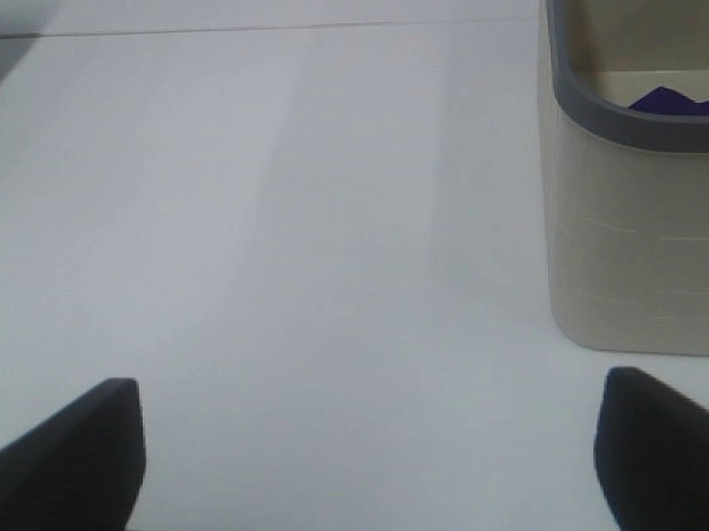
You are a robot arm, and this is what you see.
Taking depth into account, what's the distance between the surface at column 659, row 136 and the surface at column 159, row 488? 35.3 cm
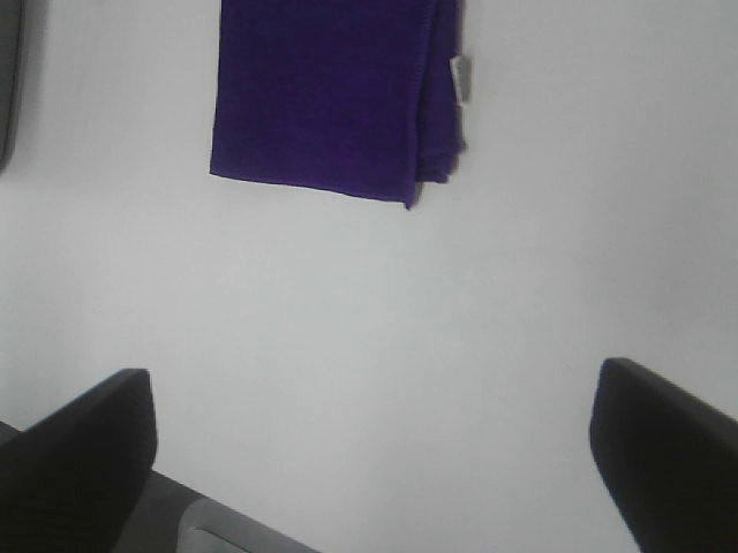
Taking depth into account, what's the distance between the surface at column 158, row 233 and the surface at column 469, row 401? 24.7 cm
